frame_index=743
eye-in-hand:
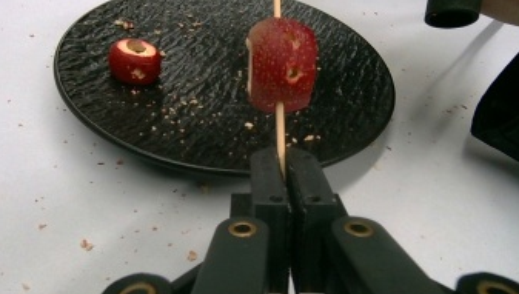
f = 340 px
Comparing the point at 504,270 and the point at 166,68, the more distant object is the point at 166,68.
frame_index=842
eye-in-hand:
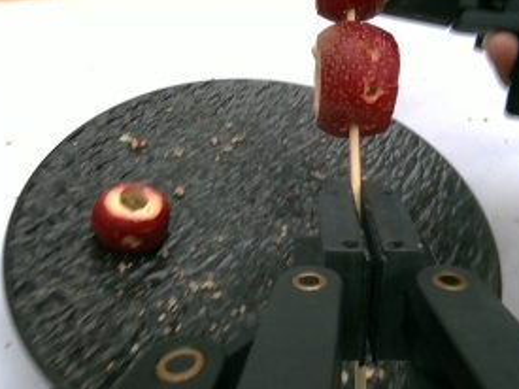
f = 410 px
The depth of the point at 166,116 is 234 mm.
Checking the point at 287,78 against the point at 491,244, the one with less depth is the point at 491,244.
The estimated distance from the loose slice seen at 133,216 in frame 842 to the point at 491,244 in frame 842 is 157 mm.
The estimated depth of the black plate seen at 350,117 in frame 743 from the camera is 195 mm.
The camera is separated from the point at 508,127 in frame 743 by 194 mm.
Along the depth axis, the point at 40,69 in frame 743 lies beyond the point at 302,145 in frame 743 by 37 mm.
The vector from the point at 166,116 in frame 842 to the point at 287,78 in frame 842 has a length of 114 mm.
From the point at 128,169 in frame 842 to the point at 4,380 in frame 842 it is 97 mm.
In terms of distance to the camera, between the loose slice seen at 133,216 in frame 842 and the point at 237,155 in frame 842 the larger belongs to the point at 237,155 in frame 842.
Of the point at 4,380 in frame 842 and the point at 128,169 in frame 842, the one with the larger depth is the point at 128,169 in frame 842.
